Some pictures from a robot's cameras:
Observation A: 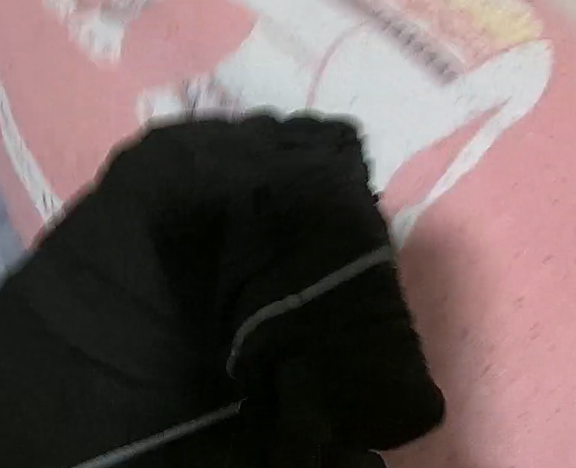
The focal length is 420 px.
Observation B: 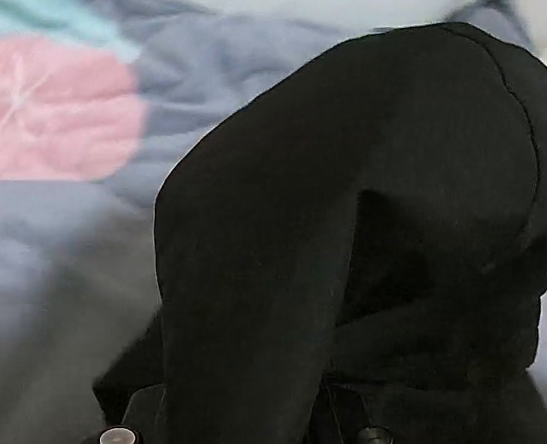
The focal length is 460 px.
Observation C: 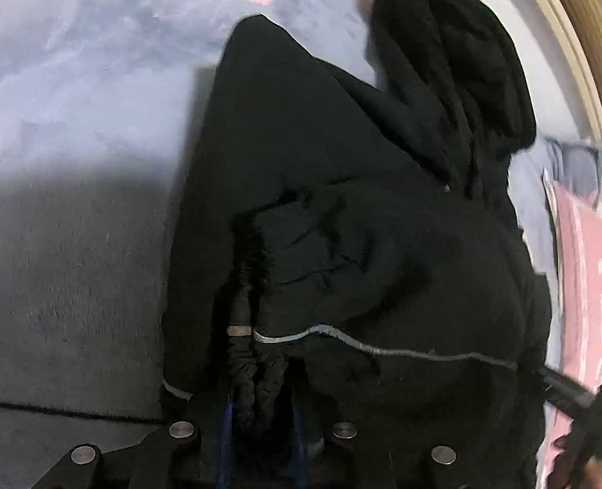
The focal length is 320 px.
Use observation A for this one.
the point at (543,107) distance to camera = 18 cm
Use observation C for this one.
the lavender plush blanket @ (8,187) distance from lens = 8 cm
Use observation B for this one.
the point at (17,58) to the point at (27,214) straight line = 16 cm
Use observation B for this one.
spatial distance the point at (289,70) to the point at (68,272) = 36 cm
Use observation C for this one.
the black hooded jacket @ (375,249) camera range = 13 cm
